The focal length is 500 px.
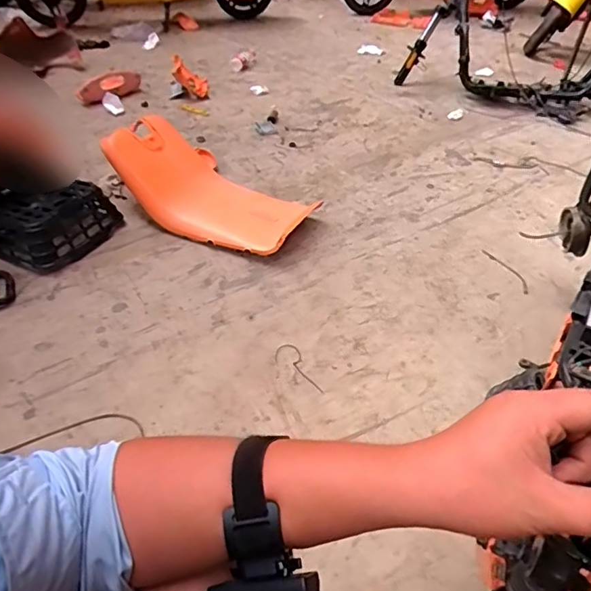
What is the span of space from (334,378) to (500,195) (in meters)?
1.07

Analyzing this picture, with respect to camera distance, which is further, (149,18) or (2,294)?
(149,18)

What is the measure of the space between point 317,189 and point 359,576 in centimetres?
122.6

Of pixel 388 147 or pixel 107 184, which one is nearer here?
pixel 107 184

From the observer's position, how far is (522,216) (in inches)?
66.92

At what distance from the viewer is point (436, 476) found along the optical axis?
0.29 metres

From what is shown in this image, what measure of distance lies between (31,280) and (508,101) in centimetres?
223.0

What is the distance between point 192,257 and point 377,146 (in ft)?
3.29

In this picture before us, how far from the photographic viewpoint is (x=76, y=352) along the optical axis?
3.776 feet

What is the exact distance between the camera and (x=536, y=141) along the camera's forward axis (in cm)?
217.0

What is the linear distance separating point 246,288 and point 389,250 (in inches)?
18.11

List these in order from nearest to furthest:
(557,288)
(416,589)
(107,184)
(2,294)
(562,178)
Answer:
(416,589)
(2,294)
(557,288)
(107,184)
(562,178)

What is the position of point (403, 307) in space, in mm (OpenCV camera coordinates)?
(287, 31, 1331)

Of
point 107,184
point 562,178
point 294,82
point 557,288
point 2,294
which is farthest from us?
point 294,82

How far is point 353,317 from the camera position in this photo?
1.29 meters

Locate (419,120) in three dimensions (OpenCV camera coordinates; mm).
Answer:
(555, -785, 2240)

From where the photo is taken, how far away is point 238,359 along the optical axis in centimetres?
116.9

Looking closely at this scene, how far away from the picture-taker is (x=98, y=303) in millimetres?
1281

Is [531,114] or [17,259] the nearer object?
[17,259]

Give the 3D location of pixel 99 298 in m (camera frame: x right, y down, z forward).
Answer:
(-0.501, 0.007, 1.294)

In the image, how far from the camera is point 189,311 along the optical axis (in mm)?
1285

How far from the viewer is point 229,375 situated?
1132 millimetres

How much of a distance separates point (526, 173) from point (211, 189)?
48.47 inches
